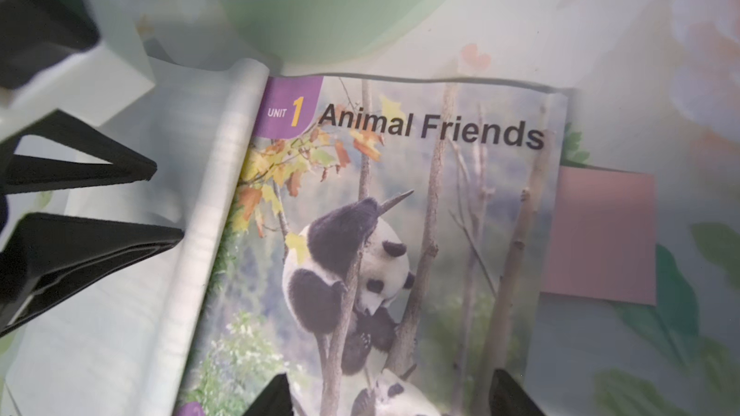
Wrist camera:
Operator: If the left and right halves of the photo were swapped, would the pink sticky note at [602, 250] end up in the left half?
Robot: yes
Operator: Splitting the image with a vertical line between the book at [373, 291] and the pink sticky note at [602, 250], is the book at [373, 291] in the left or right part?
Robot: left
